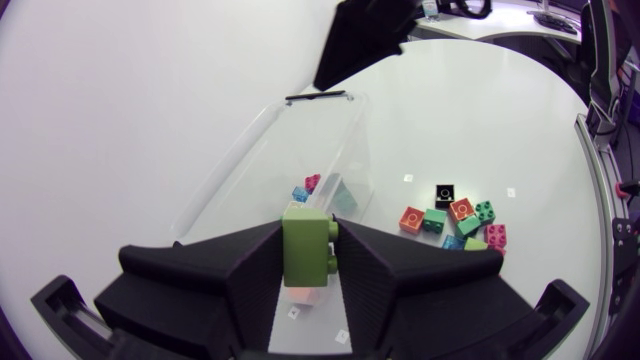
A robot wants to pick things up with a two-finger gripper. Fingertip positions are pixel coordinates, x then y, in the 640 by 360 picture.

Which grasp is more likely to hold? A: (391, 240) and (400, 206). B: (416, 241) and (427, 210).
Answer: B

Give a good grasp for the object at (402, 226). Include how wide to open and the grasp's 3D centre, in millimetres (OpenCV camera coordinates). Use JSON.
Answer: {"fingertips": [[401, 242], [415, 202]], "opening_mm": 72, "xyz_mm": [150, 89, 313]}

